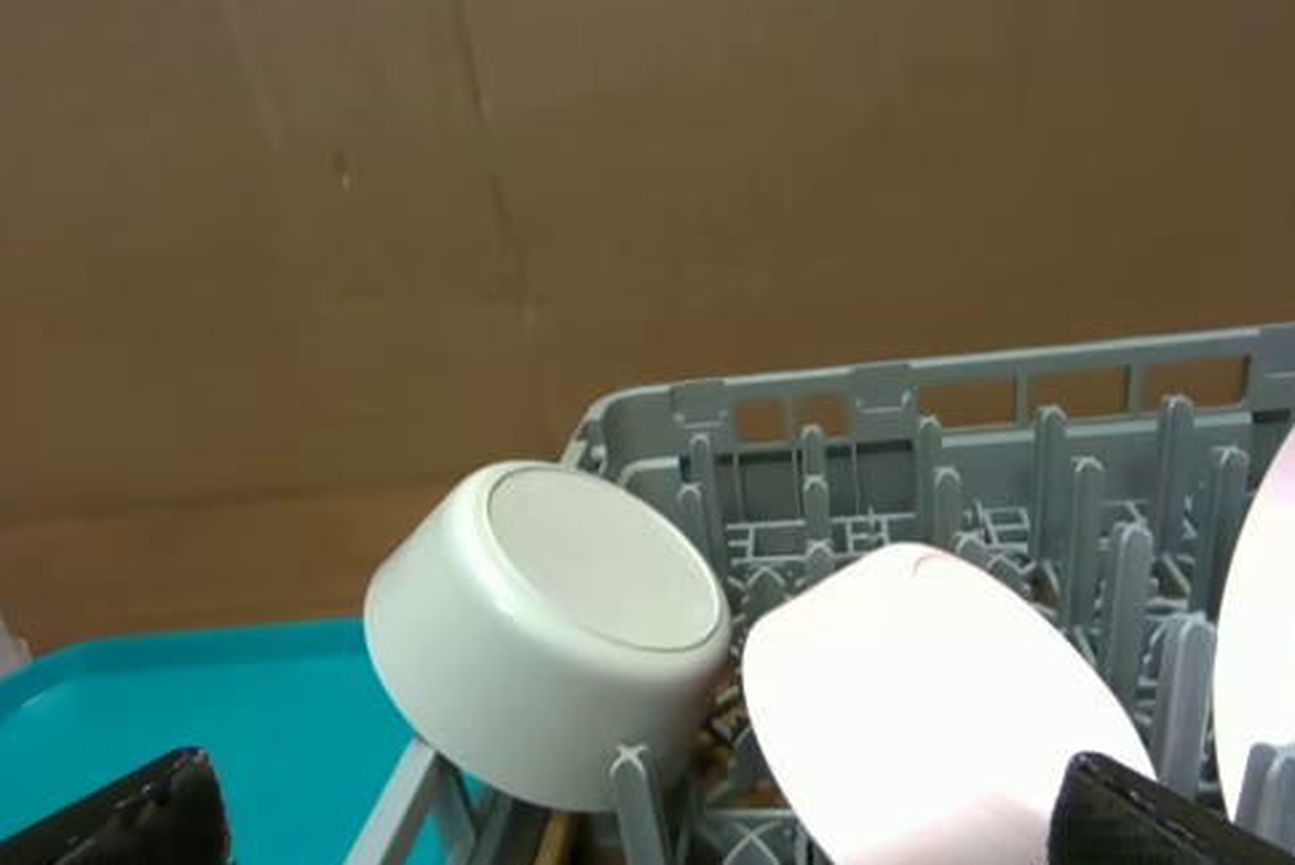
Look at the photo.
What's the grey-white bowl @ (549, 630)'s width?
0.102 m.

How far into the scene is the grey-white bowl @ (549, 630), counting from the camera?
0.230 m.

